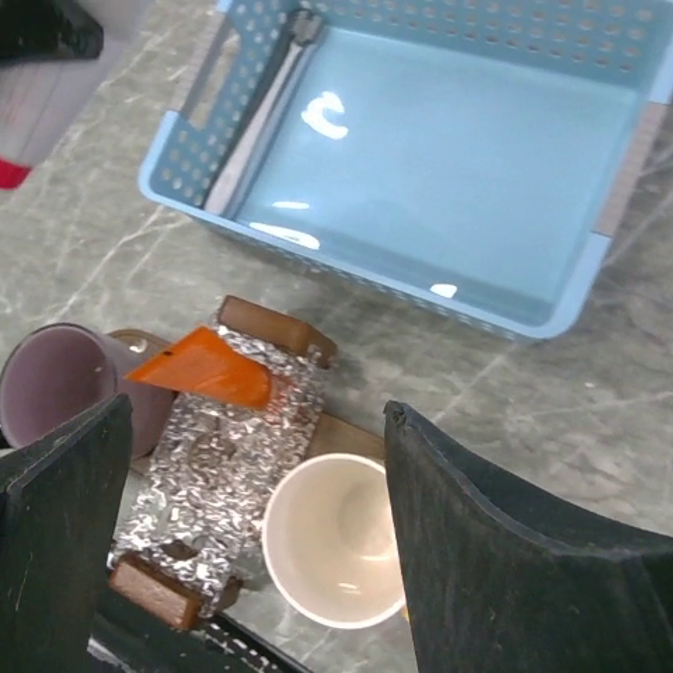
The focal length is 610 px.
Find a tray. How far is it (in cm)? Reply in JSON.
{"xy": [442, 175], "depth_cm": 44.1}
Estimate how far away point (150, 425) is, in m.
0.415
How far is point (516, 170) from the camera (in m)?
0.425
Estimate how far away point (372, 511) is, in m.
0.385
